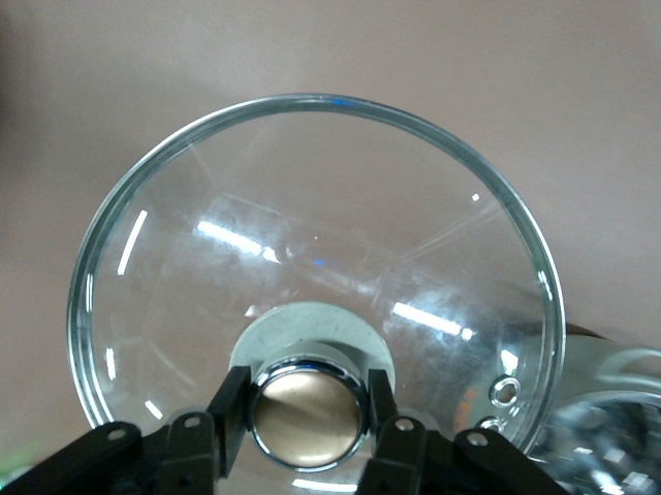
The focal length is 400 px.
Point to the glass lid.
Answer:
(310,226)

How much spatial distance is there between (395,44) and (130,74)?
0.30 meters

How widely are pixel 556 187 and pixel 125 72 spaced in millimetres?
509

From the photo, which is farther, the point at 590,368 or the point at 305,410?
the point at 590,368

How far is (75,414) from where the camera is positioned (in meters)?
0.57

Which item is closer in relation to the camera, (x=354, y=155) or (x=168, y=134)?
(x=354, y=155)

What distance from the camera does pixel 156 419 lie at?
0.21m

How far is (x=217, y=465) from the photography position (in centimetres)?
10.2

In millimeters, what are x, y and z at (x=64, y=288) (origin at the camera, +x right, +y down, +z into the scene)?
(-356, 48, 525)

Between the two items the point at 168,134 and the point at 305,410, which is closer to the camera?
the point at 305,410

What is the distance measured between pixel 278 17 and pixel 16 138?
351mm

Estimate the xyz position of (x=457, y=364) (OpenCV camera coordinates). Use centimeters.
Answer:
(6.7, 6.2, 21.8)

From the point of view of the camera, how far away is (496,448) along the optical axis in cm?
10.4

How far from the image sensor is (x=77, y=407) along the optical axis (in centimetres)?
56.7

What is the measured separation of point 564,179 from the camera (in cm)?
44.7

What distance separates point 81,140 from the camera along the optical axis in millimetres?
478

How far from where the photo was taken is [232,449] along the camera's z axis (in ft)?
0.43

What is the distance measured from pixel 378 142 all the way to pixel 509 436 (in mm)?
313
